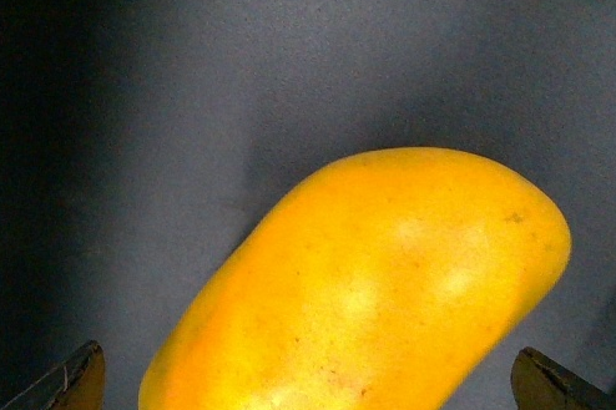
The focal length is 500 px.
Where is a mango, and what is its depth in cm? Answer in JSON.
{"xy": [357, 324], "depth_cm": 9.6}
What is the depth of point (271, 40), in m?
0.137
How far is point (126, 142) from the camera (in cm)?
15.3
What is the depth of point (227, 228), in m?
0.155
